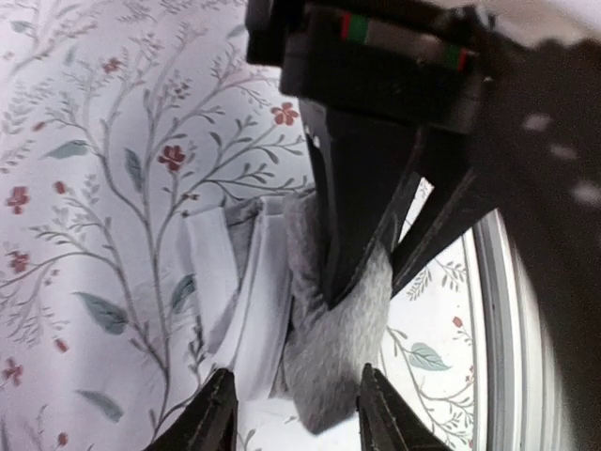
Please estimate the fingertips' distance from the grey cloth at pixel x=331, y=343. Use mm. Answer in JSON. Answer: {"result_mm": 18}
